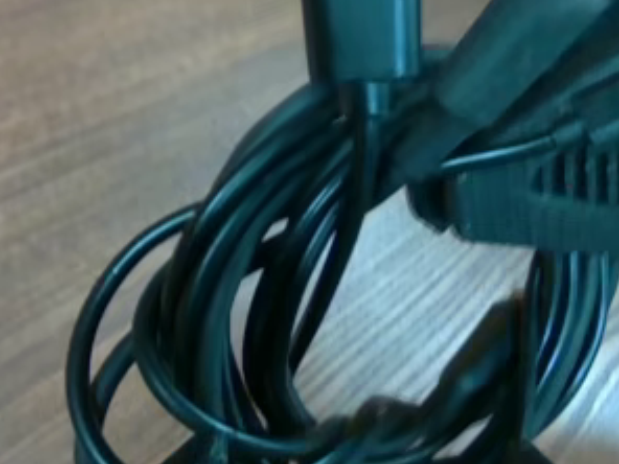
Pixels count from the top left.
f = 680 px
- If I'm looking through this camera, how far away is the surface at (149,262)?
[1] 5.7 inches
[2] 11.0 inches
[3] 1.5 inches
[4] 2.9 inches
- 2
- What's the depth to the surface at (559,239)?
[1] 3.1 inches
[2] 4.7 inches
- 2
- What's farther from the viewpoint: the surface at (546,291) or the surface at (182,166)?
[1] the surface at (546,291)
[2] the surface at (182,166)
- 2
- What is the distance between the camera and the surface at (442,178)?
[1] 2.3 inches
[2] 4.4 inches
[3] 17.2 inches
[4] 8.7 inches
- 2
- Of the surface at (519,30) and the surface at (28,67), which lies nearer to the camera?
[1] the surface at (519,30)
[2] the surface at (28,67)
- 1
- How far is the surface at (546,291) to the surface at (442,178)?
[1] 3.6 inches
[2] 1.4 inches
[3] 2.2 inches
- 2
